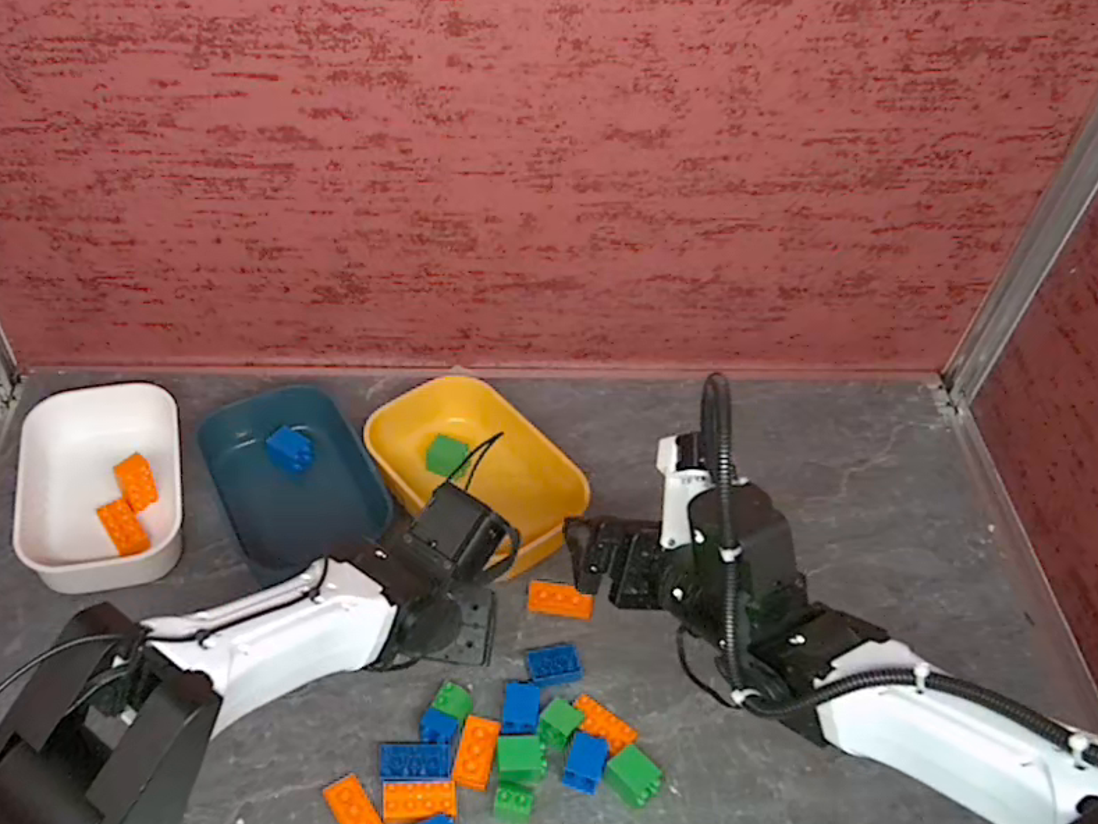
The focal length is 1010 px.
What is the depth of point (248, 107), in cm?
99.0
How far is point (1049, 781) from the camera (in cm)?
49.1
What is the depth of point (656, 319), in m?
1.202
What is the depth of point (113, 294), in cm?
118.5
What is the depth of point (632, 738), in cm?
93.4
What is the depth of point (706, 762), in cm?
93.2
